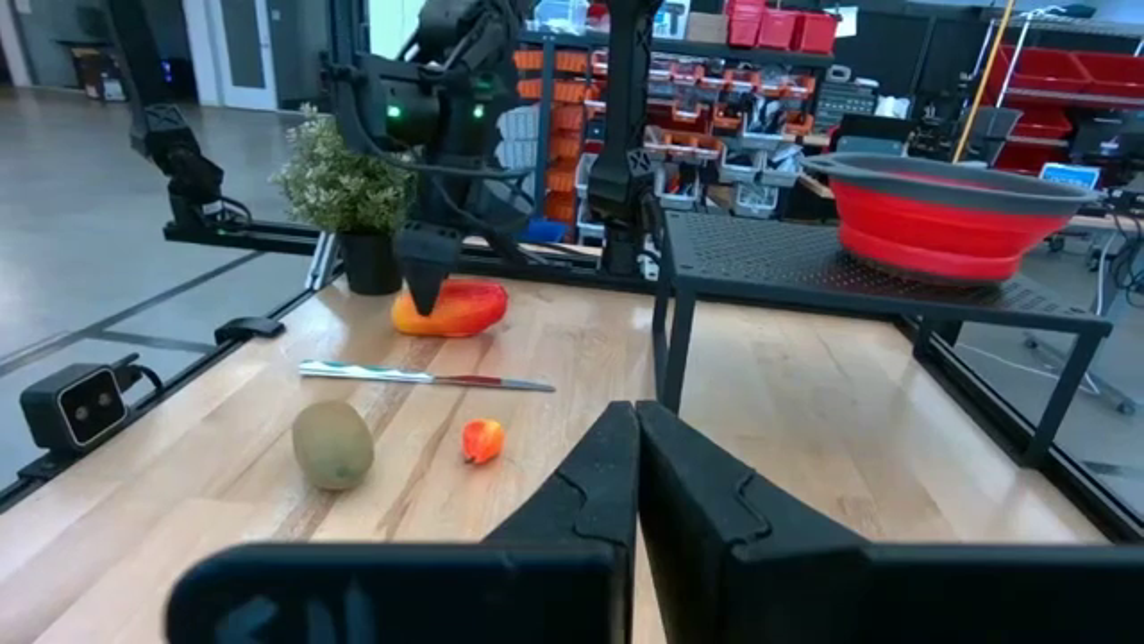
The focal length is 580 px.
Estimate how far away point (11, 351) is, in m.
2.029
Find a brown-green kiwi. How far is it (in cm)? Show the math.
Location: (331, 432)
Endpoints: (333, 401), (333, 489)
Apparent size = 489 − 401 = 88 px
Physical size ≈ 5.8 cm
Distance = focal length × physical size ÷ apparent size = 580 × 5.8 ÷ 88 = 38.2 cm
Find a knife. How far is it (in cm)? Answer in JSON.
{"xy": [315, 367], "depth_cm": 51.7}
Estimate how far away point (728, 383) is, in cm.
57.2
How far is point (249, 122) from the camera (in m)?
5.244
